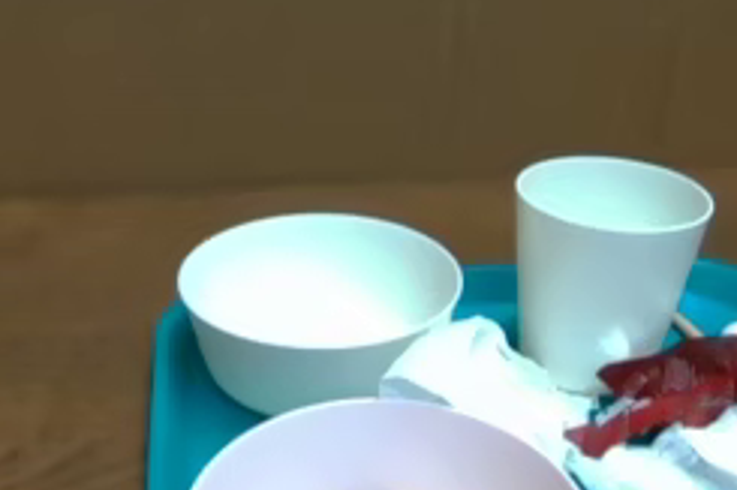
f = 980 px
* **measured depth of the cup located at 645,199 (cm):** 41.7
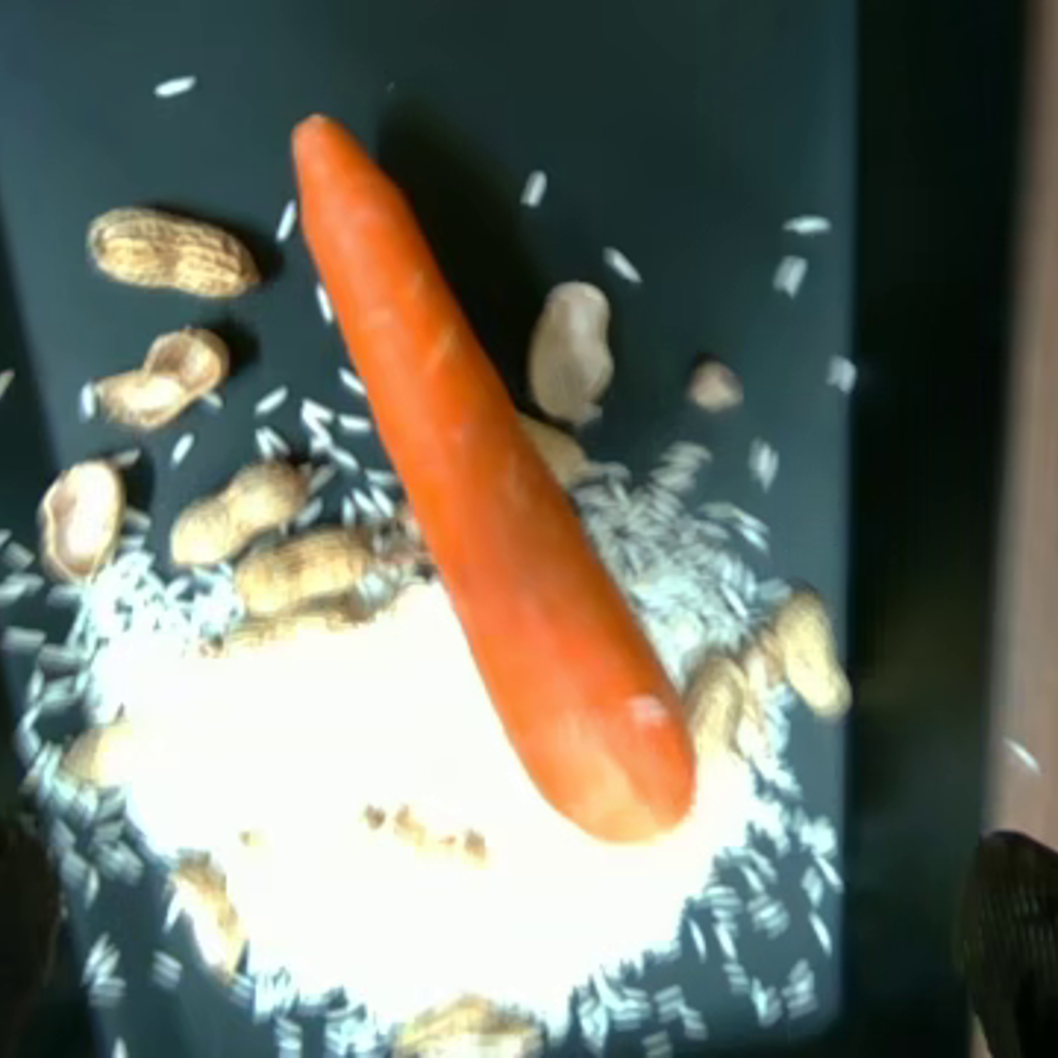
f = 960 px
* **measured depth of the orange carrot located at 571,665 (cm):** 15.8
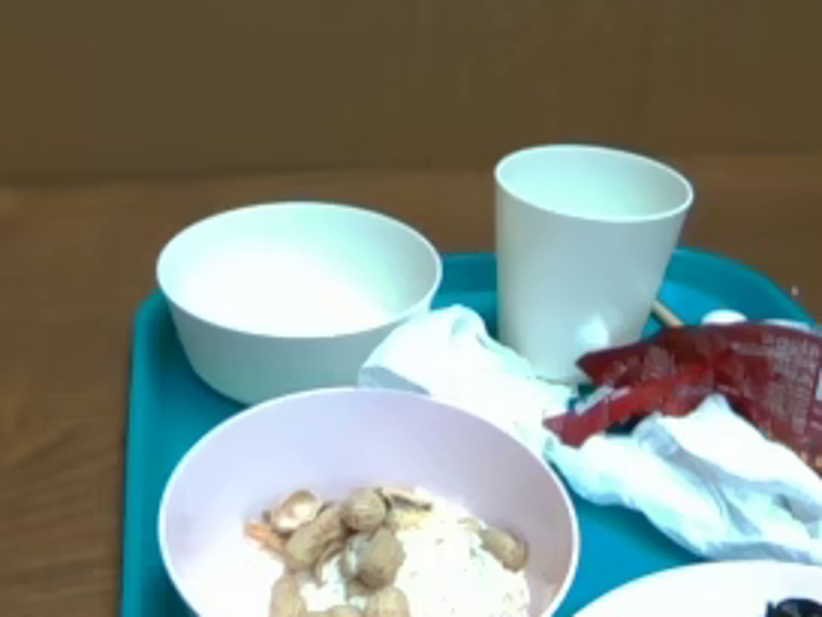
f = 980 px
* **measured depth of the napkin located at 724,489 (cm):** 32.4
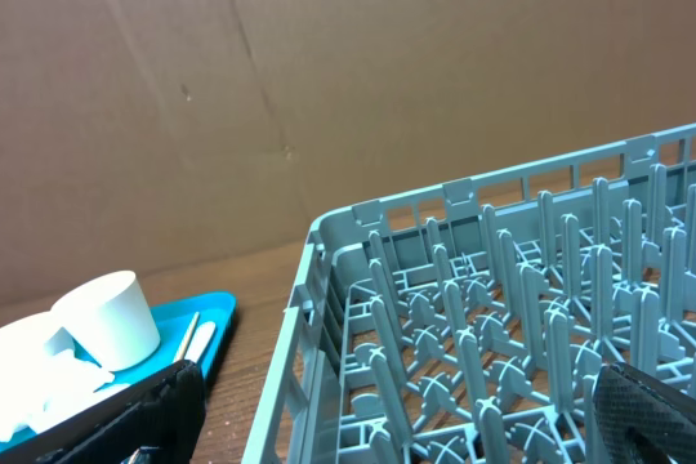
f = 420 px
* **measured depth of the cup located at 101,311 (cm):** 38.8
